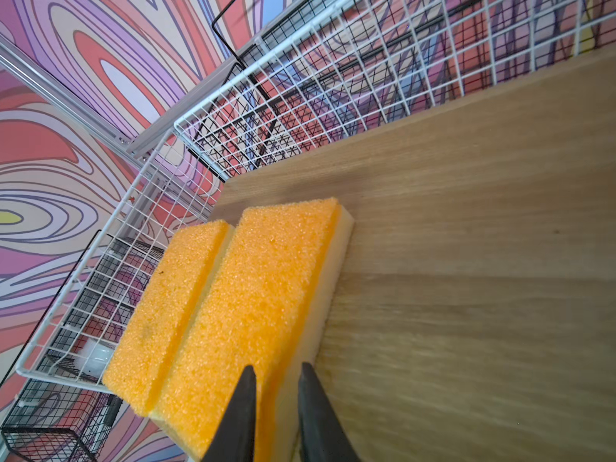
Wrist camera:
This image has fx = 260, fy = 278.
- fingertips to the orange sponge seen at 250,288: 45 millimeters
